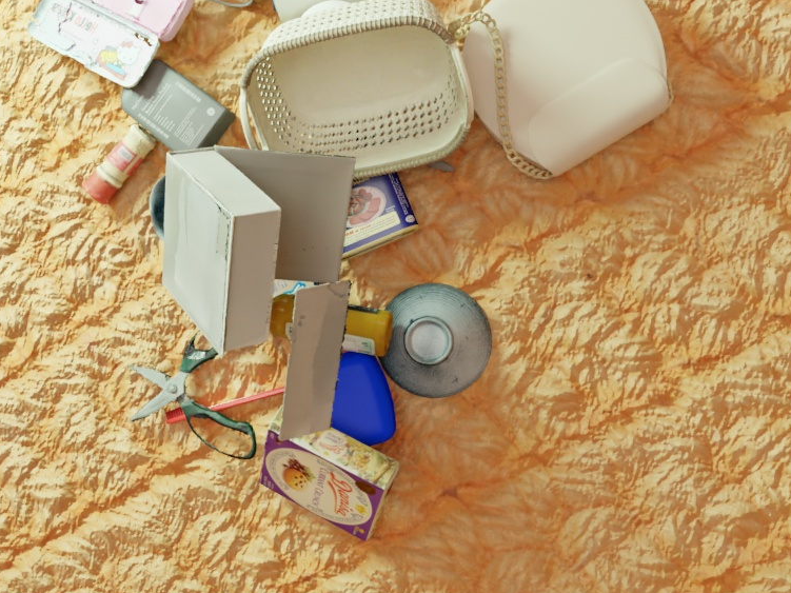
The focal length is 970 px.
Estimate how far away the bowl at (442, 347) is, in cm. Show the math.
Opposite edges: (433, 282), (433, 398)
Physical size ~ 13.3 cm
Size in the image = 398 - 282 = 116 px
Depth = focal length * physical size / size in the image = 970 * 13.3 / 116 = 111.2 cm
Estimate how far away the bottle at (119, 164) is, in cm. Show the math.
Opposite edges: (146, 131), (91, 198)
Physical size ~ 11.1 cm
Size in the image = sqrt((146 - 91)**2 + (198 - 131)**2) = 87 px
Depth = focal length * physical size / size in the image = 970 * 11.1 / 87 = 123.8 cm
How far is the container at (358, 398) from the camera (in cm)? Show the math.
Opposite edges: (363, 354), (363, 443)
Physical size ~ 10.5 cm
Size in the image = 443 - 354 = 89 px
Depth = focal length * physical size / size in the image = 970 * 10.5 / 89 = 114.4 cm
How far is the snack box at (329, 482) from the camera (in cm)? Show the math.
Opposite edges: (264, 442), (383, 499)
Physical size ~ 15.0 cm
Size in the image = sqrt((383 - 264)**2 + (499 - 442)**2) = 132 px
Depth = focal length * physical size / size in the image = 970 * 15.0 / 132 = 110.2 cm
